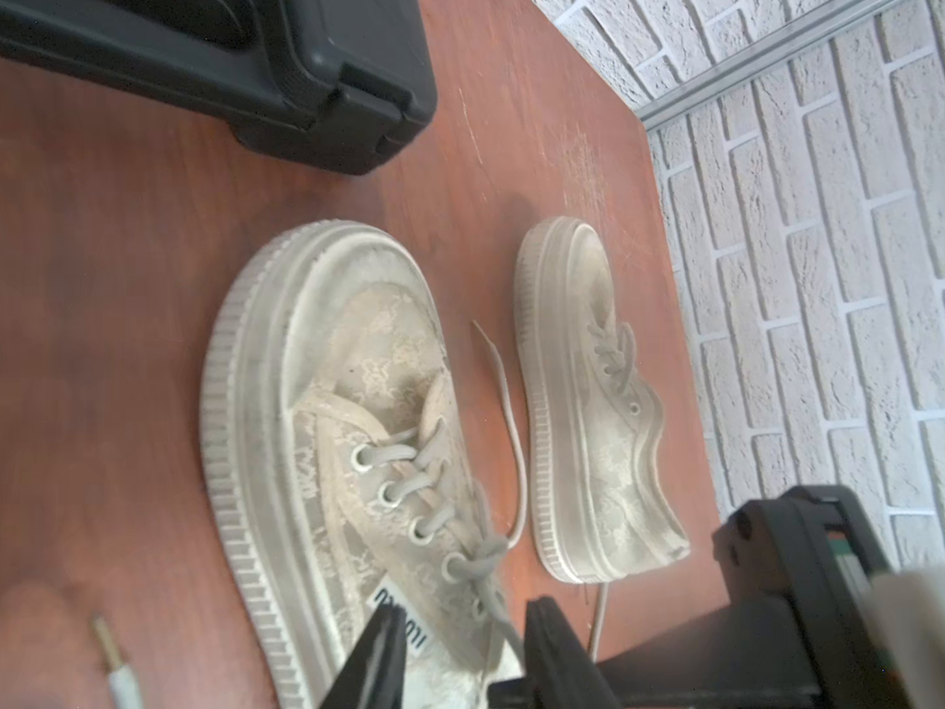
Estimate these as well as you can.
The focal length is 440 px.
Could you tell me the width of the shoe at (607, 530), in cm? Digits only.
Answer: 8
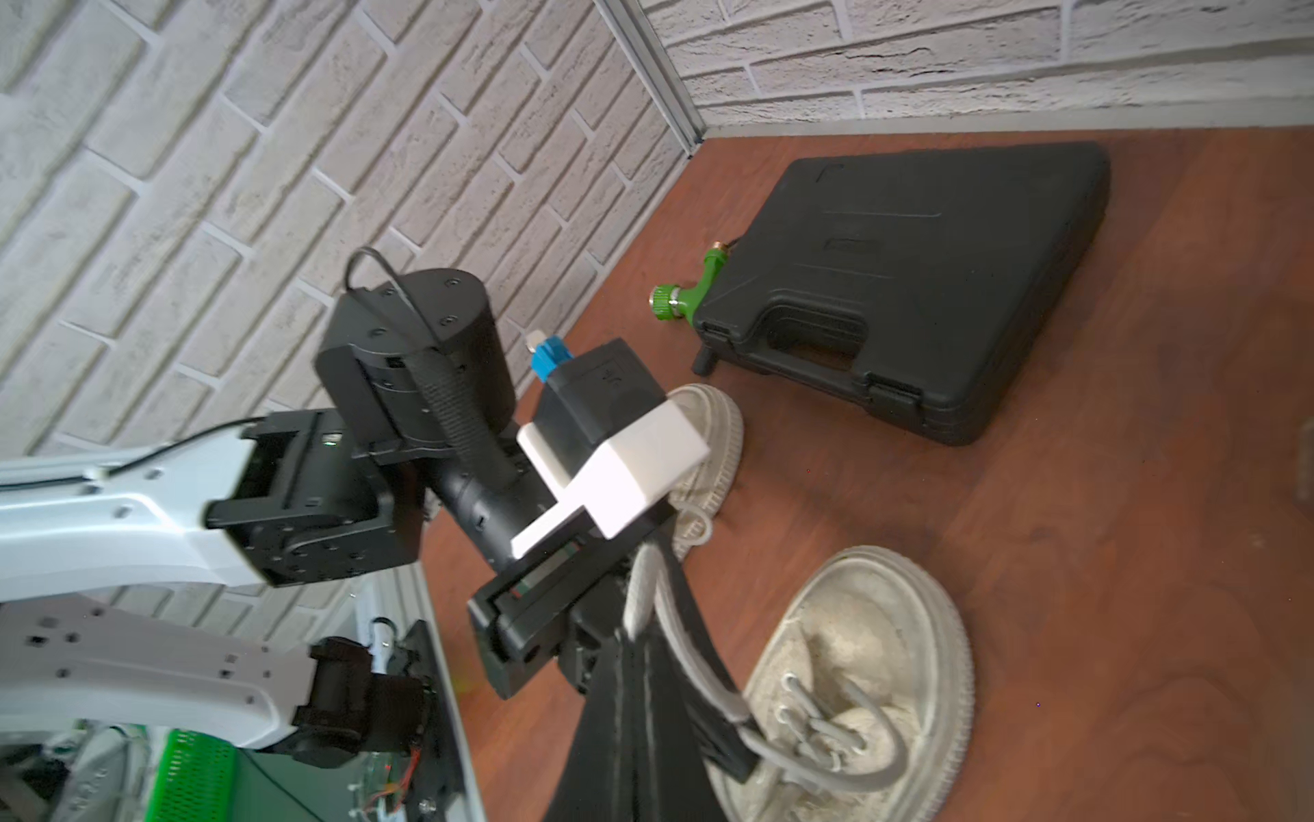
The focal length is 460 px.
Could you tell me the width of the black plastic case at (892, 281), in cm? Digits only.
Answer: 23
